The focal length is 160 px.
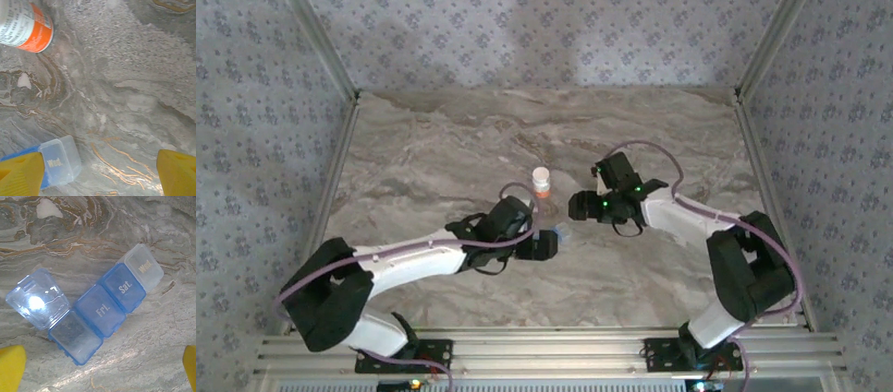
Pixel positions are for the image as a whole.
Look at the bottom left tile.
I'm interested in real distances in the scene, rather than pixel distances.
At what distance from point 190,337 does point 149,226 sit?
0.140 metres

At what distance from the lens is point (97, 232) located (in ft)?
0.510

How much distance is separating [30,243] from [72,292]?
54 mm

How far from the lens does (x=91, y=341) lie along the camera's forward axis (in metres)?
0.126

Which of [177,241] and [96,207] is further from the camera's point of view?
[177,241]

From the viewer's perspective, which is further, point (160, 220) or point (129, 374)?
point (160, 220)

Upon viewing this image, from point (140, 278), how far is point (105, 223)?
66 millimetres

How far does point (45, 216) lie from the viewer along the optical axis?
139 millimetres

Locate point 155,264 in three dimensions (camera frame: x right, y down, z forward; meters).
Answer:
(0.054, -0.028, 0.150)

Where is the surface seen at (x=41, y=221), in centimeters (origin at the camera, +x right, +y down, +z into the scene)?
(-4.8, -6.2, 13.8)

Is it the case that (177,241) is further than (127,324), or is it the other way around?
(177,241)

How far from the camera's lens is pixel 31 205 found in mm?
135

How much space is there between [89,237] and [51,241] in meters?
0.035

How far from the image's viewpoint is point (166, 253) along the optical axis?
185 mm

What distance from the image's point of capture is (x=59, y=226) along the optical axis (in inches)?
5.63

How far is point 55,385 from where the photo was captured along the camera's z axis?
0.441ft

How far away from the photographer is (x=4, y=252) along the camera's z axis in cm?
12.7
